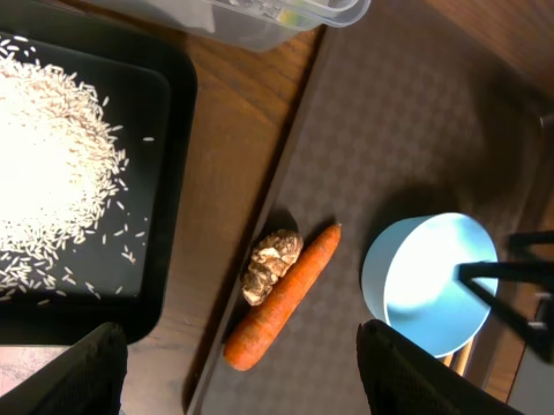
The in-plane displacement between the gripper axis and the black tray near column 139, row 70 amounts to 6.9 centimeters left and 4.5 centimeters up.
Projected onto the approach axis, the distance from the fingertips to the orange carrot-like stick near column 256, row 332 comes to 13.1 centimeters.
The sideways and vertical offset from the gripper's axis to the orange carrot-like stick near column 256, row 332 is 1.1 centimeters right and 12.6 centimeters down.
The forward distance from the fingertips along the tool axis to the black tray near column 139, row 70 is 19.4 centimeters.
